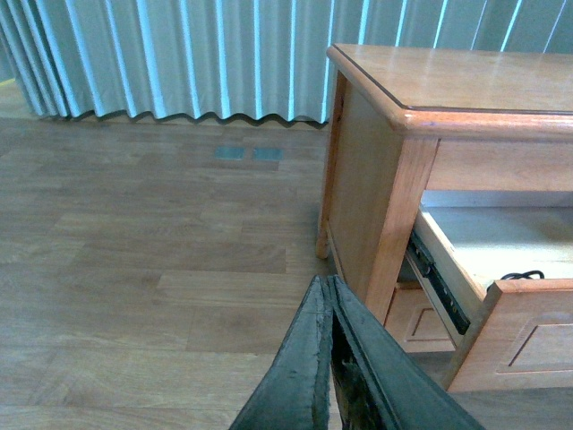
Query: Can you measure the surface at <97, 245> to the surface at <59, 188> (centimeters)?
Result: 46.1 cm.
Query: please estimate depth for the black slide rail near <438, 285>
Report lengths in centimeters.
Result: 38.4 cm.
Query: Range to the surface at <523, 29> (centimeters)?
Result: 158.5 cm.
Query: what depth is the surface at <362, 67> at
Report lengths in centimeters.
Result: 50.2 cm.
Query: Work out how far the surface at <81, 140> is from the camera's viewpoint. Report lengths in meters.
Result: 1.759 m.
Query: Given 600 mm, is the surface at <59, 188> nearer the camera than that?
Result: Nope.
